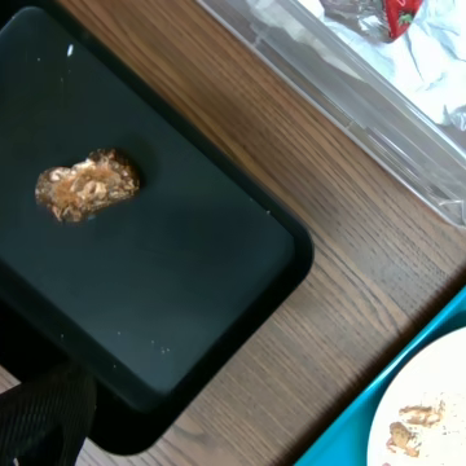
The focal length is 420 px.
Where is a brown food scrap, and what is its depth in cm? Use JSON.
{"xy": [78, 189], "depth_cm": 27.2}
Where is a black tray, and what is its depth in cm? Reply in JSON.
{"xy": [135, 291], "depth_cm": 29.6}
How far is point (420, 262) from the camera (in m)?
0.304
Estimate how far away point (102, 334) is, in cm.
29.6
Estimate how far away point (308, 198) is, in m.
0.300
